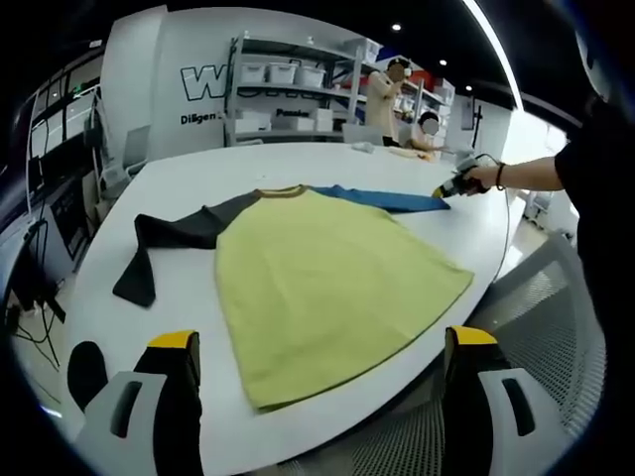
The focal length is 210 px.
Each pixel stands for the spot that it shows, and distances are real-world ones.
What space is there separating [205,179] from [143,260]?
1.263 feet

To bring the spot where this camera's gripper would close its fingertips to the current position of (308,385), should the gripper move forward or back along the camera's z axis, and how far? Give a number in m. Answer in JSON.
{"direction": "forward", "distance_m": 0.029}

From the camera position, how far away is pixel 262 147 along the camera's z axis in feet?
3.294

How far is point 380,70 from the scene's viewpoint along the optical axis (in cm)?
219.3

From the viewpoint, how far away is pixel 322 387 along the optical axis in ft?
0.502

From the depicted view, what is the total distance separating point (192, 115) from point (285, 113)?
1268 millimetres

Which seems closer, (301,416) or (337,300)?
(301,416)

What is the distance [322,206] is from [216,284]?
275mm

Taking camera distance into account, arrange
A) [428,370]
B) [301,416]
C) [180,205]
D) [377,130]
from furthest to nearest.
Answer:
[377,130] > [180,205] > [428,370] > [301,416]

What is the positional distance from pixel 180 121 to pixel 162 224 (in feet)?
8.182

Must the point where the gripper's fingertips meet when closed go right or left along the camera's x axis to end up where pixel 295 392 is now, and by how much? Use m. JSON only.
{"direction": "left", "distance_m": 0.021}

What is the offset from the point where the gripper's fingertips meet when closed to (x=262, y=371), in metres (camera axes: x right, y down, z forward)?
(-0.052, 0.071, 0.034)

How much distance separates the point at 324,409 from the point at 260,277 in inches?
6.93

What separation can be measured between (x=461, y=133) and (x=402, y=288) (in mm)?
5168

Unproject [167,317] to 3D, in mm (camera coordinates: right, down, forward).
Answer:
(-179, 92, 181)

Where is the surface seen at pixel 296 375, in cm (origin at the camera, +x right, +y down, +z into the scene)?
(-2.4, 12.4, 16.0)

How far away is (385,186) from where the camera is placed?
0.628m

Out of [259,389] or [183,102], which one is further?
[183,102]

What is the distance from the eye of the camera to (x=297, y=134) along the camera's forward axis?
7.284ft

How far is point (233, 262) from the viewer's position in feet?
0.897

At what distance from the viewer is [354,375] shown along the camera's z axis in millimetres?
165

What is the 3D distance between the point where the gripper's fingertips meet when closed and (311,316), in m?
0.102

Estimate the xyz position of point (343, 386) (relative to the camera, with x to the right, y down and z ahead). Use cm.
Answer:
(2.0, 13.5, 15.6)

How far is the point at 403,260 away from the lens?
1.049 feet

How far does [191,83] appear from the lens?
1617 mm

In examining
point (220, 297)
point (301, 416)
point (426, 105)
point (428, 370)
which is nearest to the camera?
point (301, 416)

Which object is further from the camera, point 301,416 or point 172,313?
point 172,313
